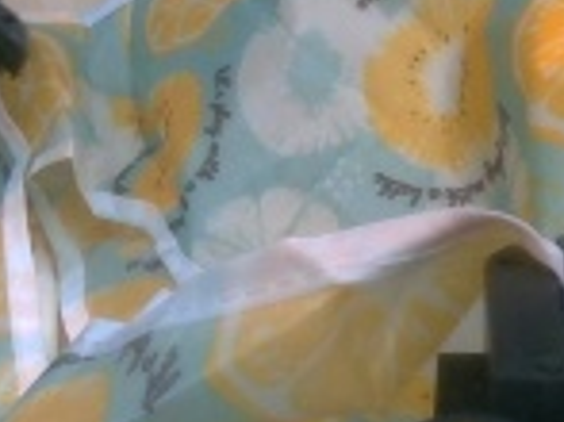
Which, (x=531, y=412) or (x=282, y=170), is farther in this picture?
(x=282, y=170)

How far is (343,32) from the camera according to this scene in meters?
0.227

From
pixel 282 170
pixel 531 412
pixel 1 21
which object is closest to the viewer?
pixel 531 412

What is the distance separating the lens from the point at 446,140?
19.8 centimetres

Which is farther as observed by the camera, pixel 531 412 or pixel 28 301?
pixel 28 301

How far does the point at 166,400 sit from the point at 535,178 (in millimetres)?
81

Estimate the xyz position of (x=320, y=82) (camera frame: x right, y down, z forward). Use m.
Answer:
(0.011, -0.034, 0.226)

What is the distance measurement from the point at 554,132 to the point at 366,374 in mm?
61

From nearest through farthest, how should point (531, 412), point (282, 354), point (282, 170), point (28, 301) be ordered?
point (531, 412) < point (282, 354) < point (282, 170) < point (28, 301)

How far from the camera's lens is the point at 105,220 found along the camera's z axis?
261 mm

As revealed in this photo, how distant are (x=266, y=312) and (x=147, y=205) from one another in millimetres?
116

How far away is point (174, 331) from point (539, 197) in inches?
2.91

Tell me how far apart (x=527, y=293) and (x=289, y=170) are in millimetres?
134

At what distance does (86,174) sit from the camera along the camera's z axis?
273 millimetres

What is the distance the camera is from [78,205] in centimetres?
26.9

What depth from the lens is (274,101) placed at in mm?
233

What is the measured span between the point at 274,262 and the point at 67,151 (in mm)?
151

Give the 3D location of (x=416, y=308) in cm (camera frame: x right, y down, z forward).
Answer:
(2.2, 1.6, 13.5)

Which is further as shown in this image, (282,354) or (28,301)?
(28,301)

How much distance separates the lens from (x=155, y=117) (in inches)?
10.36

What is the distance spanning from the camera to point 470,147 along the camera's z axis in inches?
7.58

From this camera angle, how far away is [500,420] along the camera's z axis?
70 mm

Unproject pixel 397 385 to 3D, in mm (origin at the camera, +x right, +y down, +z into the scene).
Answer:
(21, 32, 149)
